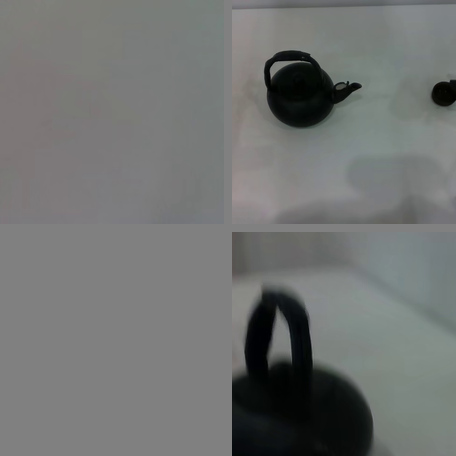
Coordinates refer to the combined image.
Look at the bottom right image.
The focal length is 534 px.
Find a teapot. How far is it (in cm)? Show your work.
Pixel: (285, 434)
Edges: (232, 378), (371, 447)
Span in the image = √((371 − 232)² + (447 − 378)²) = 155 px
Actual span ≈ 11.0 cm
Distance from the camera = focal length × actual span / span in the image = 534 × 11.0 / 155 = 37.9 cm
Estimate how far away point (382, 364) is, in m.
0.584
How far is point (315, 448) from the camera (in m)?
0.350
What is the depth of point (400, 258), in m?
0.718
